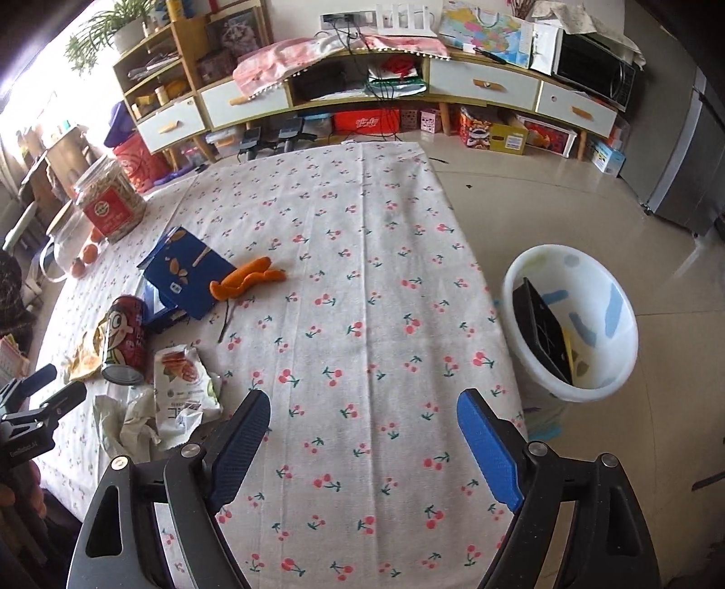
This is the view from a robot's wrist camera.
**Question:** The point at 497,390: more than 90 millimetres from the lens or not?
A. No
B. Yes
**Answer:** B.

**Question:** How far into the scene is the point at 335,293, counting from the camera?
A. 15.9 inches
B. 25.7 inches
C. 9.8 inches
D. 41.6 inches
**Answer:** C.

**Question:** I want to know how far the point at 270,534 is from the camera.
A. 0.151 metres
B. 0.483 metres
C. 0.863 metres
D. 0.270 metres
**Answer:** A.

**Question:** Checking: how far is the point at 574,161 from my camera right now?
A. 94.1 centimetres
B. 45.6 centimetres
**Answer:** A.

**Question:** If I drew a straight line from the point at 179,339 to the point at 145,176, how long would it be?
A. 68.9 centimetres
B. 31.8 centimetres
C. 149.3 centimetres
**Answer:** C.

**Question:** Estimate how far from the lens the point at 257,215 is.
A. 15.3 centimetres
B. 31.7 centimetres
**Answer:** B.

